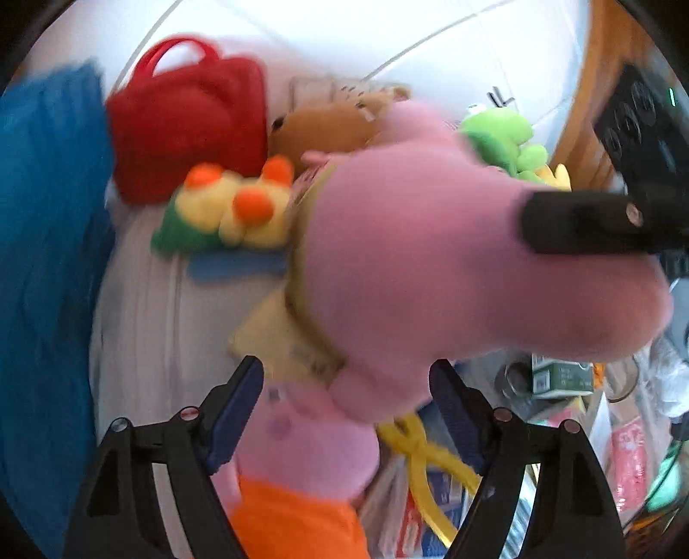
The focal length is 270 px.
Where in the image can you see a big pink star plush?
(451, 267)

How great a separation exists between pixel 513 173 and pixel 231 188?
316 millimetres

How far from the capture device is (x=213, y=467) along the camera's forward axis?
6.1 cm

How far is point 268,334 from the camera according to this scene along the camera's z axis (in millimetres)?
231

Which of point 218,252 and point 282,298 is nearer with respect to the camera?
point 282,298

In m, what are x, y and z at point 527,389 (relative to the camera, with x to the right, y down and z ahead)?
(0.189, 0.101, 0.209)

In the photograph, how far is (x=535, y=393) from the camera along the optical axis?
0.199 m

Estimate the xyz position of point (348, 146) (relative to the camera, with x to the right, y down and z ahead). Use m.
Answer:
(0.008, -0.220, 0.360)

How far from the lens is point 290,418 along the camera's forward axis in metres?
0.142

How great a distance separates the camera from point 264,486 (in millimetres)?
112

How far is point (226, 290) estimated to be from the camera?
0.275m

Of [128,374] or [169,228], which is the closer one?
[128,374]

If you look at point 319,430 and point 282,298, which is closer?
point 319,430

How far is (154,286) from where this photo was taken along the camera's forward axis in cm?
26.6

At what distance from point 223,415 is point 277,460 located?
2.95 inches

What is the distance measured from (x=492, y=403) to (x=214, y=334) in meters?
0.285

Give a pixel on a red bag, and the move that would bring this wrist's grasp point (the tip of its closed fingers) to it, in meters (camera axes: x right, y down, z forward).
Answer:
(185, 133), offset (-0.233, -0.267, 0.158)

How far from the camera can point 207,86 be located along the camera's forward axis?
0.836ft

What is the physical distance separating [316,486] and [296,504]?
0.053 ft
